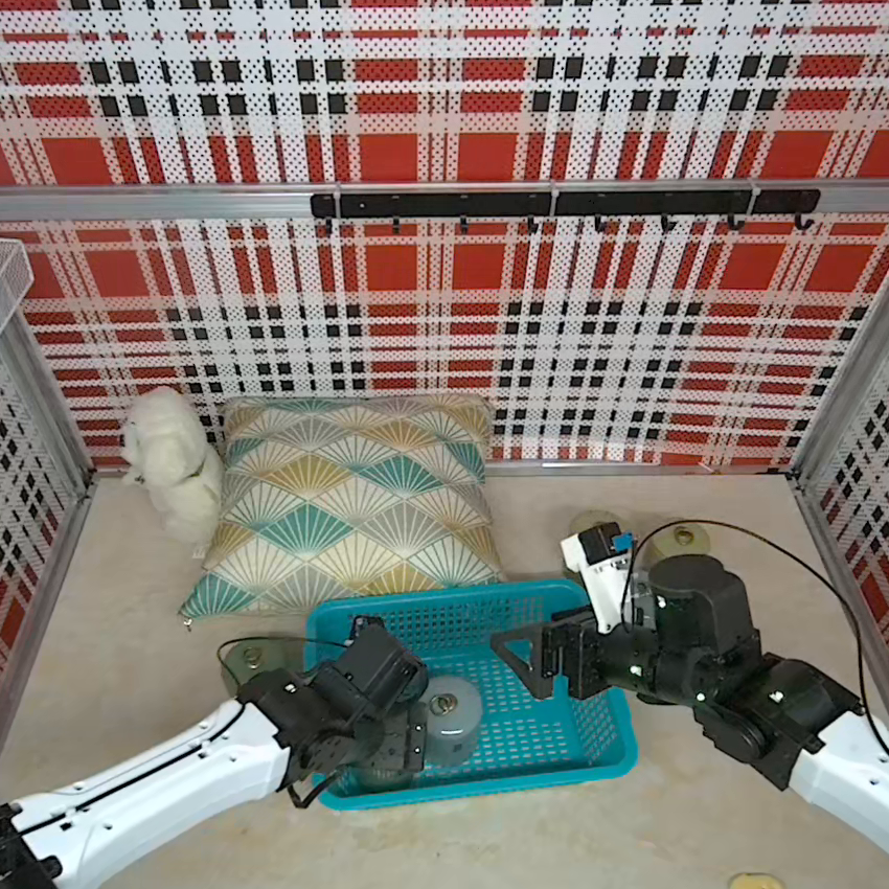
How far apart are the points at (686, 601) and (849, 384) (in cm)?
75.1
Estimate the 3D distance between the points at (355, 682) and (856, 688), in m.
0.372
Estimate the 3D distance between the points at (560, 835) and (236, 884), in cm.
36.6
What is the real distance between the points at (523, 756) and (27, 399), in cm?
85.6
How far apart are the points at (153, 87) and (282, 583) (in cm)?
57.1
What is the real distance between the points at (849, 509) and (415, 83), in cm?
87.4
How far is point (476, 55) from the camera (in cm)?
81.1
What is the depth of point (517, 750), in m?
0.936
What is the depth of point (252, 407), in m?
1.141
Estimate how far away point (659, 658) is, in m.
0.626
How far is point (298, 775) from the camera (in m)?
0.588
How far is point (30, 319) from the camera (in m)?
1.063
